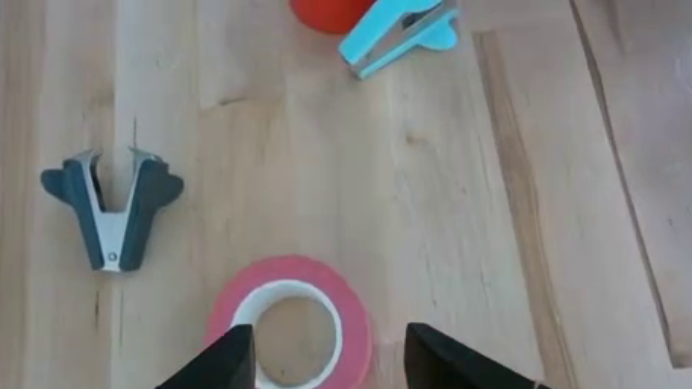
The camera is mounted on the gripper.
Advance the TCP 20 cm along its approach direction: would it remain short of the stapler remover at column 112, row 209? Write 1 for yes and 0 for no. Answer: 0
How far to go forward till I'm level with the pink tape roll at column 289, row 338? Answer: Roughly 8.7 cm.
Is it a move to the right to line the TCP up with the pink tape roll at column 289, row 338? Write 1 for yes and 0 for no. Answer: 0
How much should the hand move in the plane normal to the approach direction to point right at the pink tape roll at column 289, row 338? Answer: Left 1.3 cm; down 4.4 cm.
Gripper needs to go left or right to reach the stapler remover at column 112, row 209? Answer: Left.
